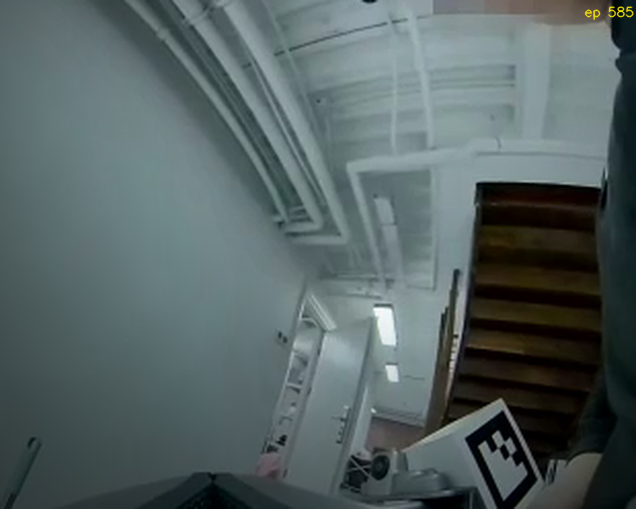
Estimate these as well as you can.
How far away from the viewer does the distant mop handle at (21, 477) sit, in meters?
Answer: 0.22
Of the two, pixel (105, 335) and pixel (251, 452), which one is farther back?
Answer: pixel (251, 452)
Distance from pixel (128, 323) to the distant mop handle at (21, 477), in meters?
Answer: 0.92
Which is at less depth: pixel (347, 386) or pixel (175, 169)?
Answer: pixel (175, 169)
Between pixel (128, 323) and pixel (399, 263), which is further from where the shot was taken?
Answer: pixel (399, 263)
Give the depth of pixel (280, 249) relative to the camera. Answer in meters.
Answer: 2.43
